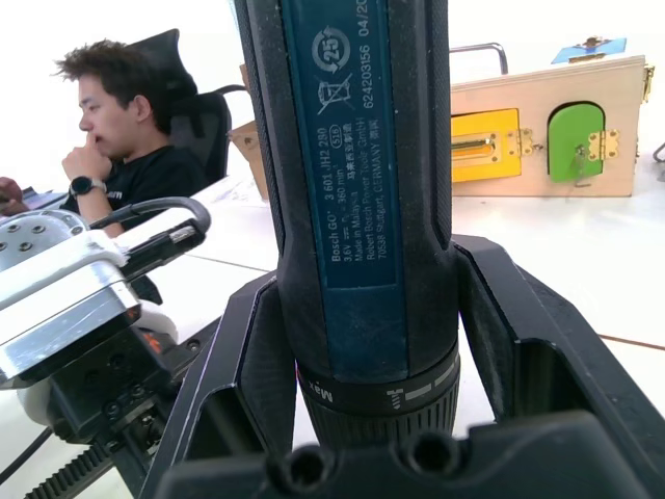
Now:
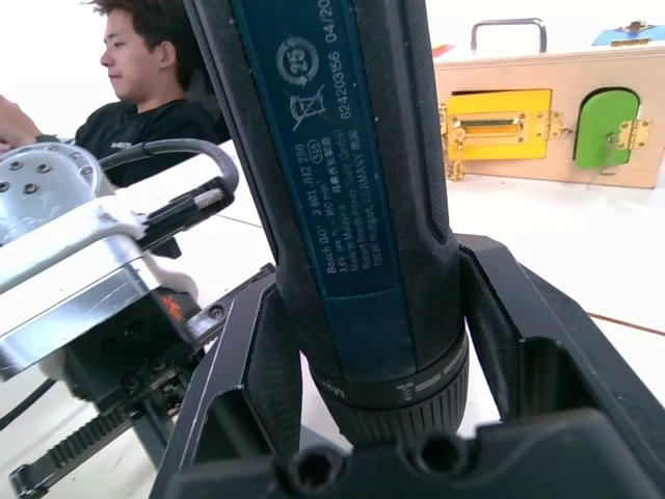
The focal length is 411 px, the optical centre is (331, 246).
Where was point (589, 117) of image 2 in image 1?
[557, 132]
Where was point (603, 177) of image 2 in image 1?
[579, 189]
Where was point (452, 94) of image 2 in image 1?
hidden
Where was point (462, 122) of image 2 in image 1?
hidden
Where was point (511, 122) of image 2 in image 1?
[483, 142]
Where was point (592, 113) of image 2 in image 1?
[560, 128]
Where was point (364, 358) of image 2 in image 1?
moved
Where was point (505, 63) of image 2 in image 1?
[470, 87]
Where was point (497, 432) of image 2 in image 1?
on the gripper
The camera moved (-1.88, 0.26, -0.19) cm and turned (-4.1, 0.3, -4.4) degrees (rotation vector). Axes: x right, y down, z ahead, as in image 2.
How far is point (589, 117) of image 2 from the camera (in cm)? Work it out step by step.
Same point in image 1: (557, 132)
Lens distortion: small
Without the rotation = (557, 132) rotated by (4.1, -0.3, 4.4) degrees = (568, 118)
Parallax in x = 568 − 589 = -21 px
Pixels from centre = 568 − 331 = 237 px
Depth = (focal length × move right − pixels from centre × move ahead) / parallax = (411 × (-1.88) − 237 × (-0.19)) / (-21) = (-772.68 − (-45.03)) / (-21) = -727.65 / (-21) = 34.6 cm
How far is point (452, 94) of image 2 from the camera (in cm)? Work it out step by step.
Same point in image 1: hidden, so can't triangulate
Depth ≈ 40.7 cm
